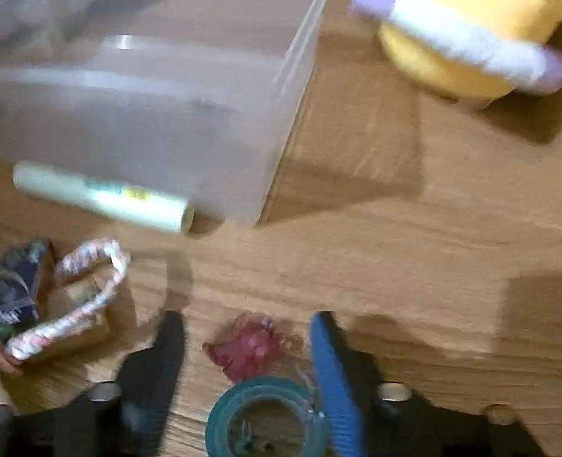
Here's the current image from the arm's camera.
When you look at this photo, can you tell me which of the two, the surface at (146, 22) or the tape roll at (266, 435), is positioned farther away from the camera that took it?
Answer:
The surface at (146, 22)
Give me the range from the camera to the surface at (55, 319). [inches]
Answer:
4.7 inches
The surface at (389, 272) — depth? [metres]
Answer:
0.158 metres
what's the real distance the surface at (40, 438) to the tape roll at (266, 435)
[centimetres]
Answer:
7.8 centimetres
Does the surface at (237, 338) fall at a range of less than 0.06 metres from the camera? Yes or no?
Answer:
No
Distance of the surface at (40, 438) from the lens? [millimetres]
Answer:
59 millimetres
